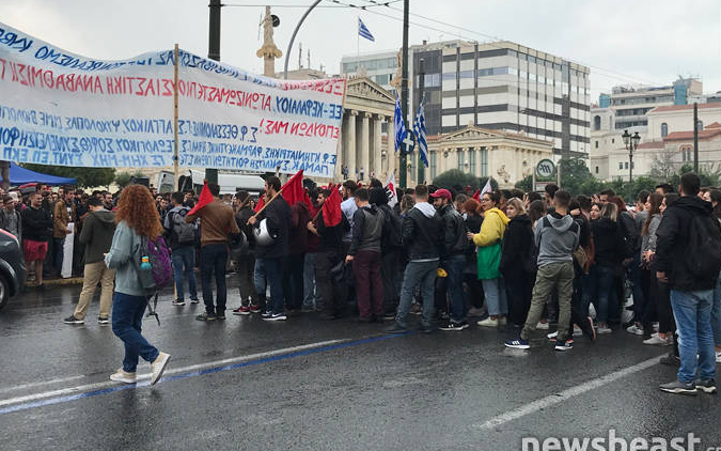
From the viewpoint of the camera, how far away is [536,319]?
8.06 meters

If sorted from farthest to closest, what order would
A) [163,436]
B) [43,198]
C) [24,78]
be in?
[43,198] > [24,78] > [163,436]

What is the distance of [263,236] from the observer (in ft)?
31.6

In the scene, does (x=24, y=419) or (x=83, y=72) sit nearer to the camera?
(x=24, y=419)

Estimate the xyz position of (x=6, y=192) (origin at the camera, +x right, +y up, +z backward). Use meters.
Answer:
(-5.92, 0.55, -12.97)

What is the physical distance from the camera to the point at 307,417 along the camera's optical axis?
544cm

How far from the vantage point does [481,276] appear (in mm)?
9638

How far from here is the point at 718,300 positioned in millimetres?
7359

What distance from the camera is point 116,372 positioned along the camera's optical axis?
659 cm

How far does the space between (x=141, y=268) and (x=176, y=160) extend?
4.32m

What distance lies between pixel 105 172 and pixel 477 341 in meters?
51.0

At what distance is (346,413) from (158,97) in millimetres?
6364

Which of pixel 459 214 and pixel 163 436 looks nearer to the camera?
pixel 163 436

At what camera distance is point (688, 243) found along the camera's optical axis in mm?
6400

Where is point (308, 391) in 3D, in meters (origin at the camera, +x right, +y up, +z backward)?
(-0.42, -1.32, -6.18)

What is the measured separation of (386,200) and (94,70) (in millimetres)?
4099

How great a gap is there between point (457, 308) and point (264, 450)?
17.3 feet

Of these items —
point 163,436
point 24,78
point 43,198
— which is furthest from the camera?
point 43,198

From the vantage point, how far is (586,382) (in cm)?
669

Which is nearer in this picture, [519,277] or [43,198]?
[519,277]

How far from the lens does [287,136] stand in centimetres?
1161

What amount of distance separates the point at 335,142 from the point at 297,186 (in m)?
1.79

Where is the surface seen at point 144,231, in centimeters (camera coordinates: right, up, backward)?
(-178, -5, -639)
